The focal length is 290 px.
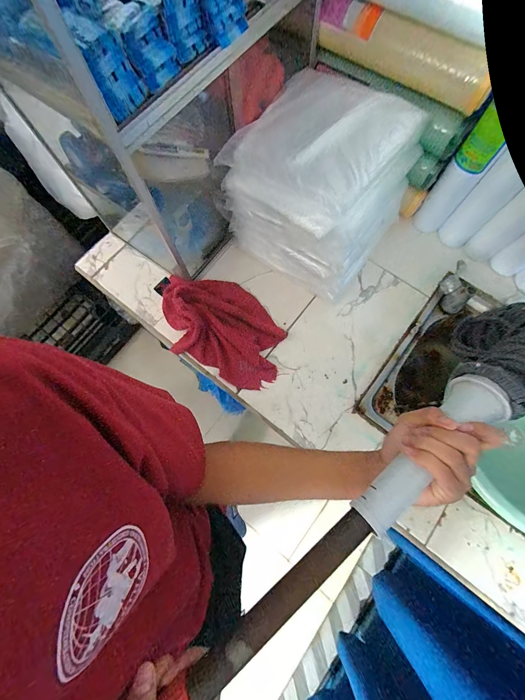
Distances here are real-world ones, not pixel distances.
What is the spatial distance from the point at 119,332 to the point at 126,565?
126.4 cm

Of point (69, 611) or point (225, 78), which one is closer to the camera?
point (69, 611)

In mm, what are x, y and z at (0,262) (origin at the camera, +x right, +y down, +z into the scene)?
(-805, -270, 881)

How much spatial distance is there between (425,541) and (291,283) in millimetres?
511

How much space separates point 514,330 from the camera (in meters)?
0.342

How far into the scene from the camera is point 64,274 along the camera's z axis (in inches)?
45.29

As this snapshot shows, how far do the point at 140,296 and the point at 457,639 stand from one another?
121.4 cm

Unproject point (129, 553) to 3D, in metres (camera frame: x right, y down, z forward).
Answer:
(-0.099, 0.151, 0.214)

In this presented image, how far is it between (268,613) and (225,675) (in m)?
0.048

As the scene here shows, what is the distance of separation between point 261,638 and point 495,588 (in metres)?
0.445

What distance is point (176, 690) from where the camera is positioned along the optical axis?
219mm

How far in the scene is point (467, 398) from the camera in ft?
0.959

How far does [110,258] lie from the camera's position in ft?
2.013

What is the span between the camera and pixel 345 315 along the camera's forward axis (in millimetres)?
570

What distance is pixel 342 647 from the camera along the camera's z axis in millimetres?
1027

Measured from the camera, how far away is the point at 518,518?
44.4 cm

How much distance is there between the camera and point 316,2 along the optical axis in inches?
15.61

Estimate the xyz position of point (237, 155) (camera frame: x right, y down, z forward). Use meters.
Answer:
(-0.038, -0.308, 0.449)

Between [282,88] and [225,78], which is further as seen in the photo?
[282,88]

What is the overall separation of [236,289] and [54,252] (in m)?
0.887

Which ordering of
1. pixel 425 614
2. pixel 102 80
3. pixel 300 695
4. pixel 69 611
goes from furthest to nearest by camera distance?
pixel 300 695
pixel 425 614
pixel 102 80
pixel 69 611

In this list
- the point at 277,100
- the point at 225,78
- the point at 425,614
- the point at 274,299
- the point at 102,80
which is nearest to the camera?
the point at 102,80

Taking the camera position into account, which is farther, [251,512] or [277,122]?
[251,512]
